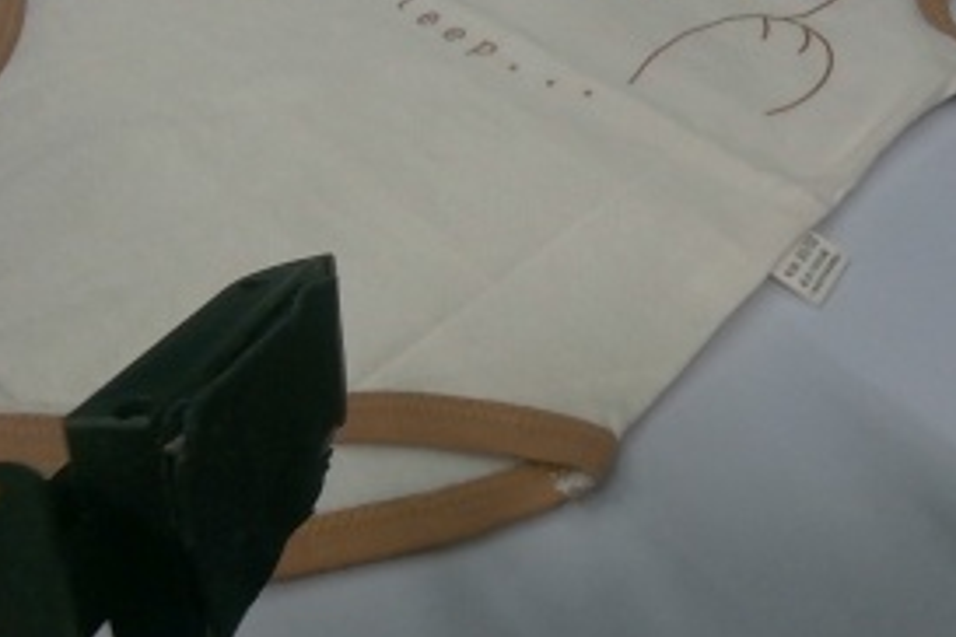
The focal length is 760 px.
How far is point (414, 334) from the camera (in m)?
0.167
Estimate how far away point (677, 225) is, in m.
0.190
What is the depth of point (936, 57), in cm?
24.3
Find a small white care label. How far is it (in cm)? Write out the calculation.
Pixel: (810, 267)
Edge pixels: (788, 249), (833, 283)
Apparent size = √((833 - 788)² + (283 - 249)²) = 56 px
True size ≈ 1.3 cm
Distance from the camera = focal length × true size / apparent size = 760 × 1.3 / 56 = 17.6 cm
